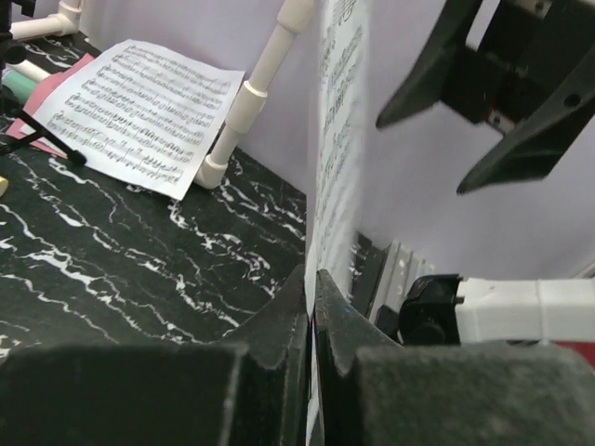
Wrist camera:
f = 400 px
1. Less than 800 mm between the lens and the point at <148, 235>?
yes
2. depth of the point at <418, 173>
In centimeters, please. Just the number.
68.6
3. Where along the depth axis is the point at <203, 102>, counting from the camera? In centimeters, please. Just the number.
65.9
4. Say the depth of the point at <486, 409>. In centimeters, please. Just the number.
3.0
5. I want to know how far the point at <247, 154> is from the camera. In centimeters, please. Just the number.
74.5
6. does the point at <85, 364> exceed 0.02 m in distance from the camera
yes
